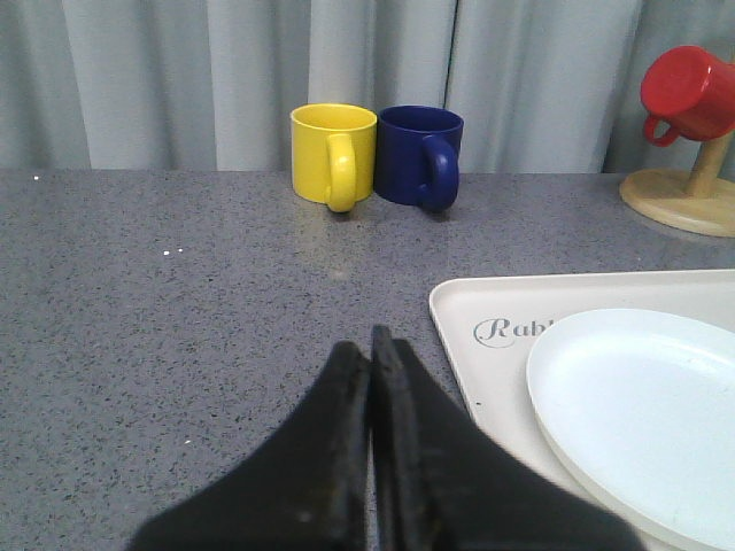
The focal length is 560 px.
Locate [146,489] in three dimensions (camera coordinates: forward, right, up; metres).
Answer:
(0.285, -0.112, -0.120)

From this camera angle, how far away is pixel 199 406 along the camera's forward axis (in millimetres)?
334

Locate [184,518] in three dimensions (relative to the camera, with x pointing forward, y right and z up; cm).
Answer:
(5.9, -1.9, -2.8)

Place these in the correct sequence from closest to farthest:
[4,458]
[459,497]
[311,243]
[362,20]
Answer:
[459,497]
[4,458]
[311,243]
[362,20]

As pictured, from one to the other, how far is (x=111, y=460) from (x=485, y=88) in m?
0.514

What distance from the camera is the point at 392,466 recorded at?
90 mm

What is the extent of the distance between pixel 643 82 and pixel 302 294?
1.243ft

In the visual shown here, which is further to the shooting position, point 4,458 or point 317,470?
point 4,458

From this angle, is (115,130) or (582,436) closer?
(582,436)

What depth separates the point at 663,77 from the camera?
520 mm

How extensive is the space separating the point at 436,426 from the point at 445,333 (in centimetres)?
30.6

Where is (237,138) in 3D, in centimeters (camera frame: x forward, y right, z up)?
(62.3, -14.5, 12.3)

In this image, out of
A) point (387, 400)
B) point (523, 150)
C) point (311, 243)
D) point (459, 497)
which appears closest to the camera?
point (459, 497)

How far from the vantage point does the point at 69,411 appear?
0.326 meters

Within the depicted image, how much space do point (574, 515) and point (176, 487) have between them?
272mm

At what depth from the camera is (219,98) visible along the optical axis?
59.7 cm

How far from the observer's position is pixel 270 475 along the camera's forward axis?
69 millimetres

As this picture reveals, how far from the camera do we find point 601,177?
67.7 centimetres

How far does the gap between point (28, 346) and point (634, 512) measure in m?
0.370

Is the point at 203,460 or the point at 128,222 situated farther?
the point at 128,222

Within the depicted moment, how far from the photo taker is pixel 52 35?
58.2cm

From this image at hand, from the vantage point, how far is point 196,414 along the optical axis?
1.075ft
